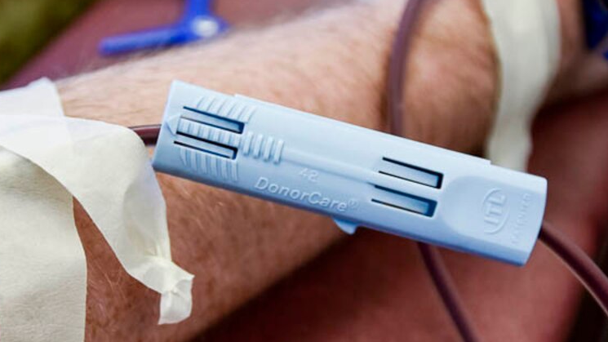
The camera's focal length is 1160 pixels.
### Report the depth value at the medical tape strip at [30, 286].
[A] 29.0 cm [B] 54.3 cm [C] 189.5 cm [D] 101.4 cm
[A]

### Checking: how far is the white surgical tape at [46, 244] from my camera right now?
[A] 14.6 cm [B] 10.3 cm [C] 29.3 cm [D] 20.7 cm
[C]

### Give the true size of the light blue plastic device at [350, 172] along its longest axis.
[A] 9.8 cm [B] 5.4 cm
[A]

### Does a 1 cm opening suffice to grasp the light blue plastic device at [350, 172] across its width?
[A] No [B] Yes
[A]

